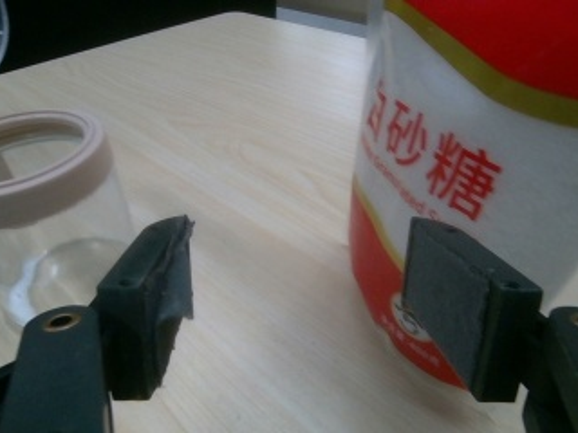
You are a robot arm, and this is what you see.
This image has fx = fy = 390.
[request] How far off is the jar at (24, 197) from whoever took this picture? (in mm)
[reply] Maybe 145mm.
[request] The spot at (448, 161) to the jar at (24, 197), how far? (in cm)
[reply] That's roughly 15.5cm.
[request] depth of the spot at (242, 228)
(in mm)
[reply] 265mm, roughly.
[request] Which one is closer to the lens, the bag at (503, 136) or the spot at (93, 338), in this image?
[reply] The closer one is the spot at (93, 338).
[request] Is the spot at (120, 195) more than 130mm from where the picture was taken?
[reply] Yes
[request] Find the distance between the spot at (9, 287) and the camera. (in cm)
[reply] Looks like 17.6cm.
